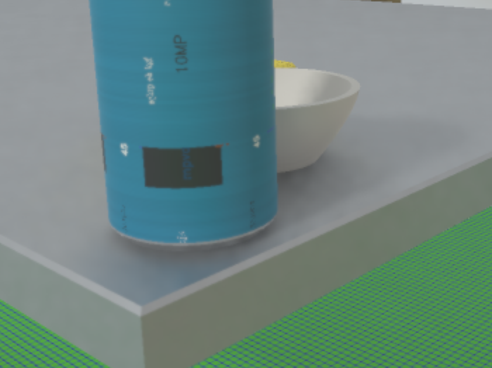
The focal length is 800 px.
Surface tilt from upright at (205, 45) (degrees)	0
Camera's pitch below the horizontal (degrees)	19
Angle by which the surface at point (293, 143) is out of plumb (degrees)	32
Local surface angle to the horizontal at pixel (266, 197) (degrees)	90
